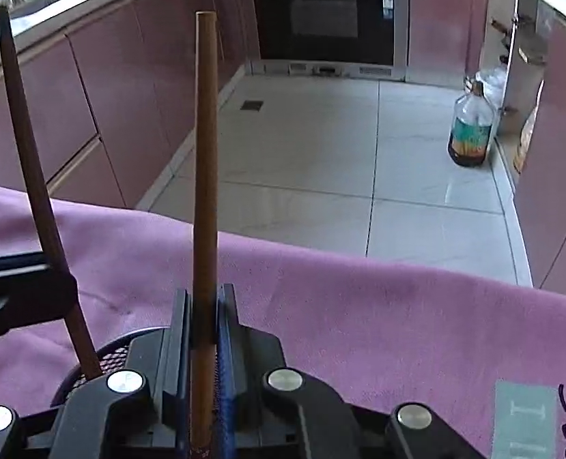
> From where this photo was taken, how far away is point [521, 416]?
21.2 centimeters
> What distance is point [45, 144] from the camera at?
86.2 centimeters
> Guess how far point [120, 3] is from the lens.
106.3 centimeters
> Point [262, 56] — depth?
225.8 centimeters
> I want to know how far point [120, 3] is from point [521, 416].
132.6 centimeters
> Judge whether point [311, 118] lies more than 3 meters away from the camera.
No
